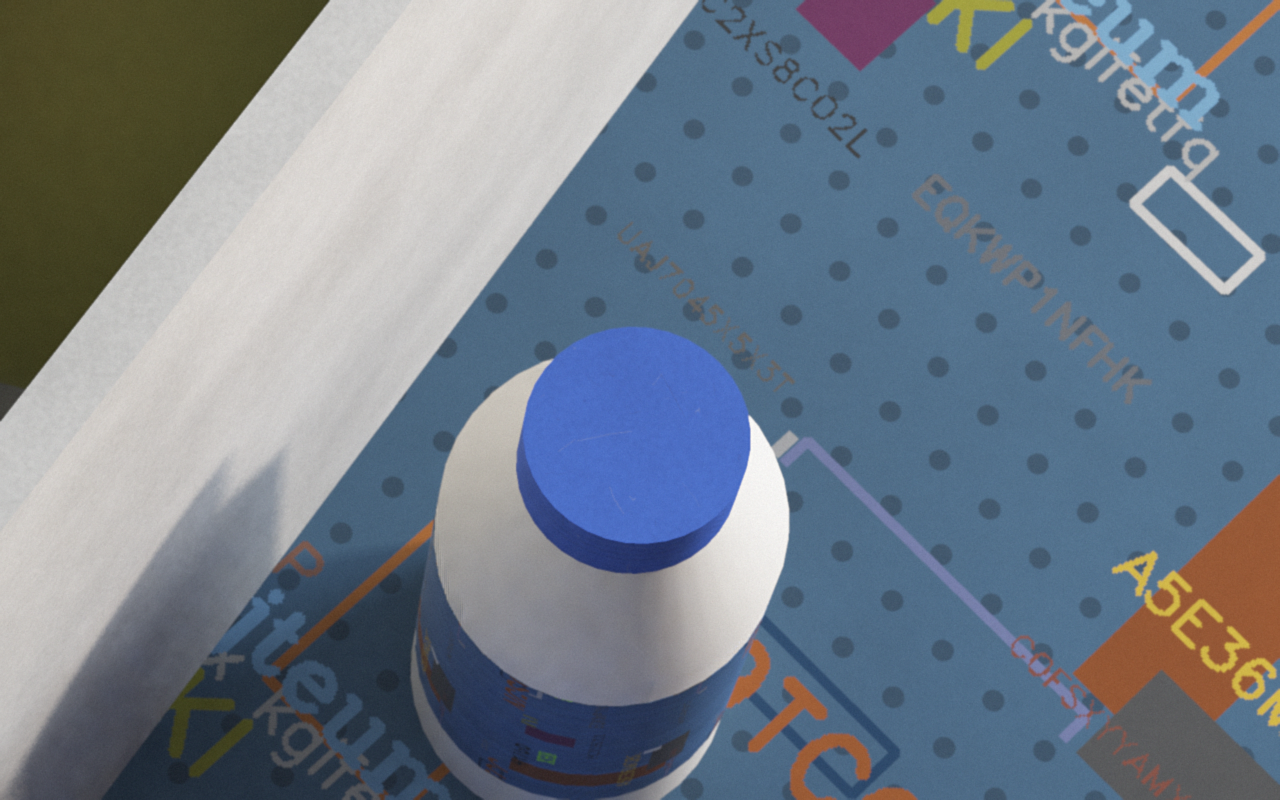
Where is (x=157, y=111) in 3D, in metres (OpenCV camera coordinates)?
(-0.067, -0.040, 0.661)

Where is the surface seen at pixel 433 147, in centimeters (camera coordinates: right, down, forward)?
(-2.8, -3.4, 63.9)

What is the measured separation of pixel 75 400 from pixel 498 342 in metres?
0.194

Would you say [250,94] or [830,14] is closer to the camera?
[250,94]

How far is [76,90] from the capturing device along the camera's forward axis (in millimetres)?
658

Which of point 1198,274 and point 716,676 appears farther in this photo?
point 1198,274

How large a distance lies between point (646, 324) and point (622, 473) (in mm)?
127

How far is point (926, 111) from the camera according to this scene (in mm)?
761

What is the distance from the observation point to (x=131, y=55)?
66.0cm

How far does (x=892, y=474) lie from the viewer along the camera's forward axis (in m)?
0.740

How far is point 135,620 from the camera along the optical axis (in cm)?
65.1

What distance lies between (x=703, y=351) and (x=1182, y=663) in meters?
0.140

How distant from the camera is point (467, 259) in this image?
2.347 feet

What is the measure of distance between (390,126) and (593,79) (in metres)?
0.118

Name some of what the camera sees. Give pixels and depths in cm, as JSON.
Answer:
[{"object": "bottle", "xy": [596, 572], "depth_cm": 63.0}]

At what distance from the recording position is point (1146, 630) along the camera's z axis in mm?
735

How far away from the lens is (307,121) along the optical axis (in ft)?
1.857

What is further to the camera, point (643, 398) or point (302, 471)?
point (302, 471)
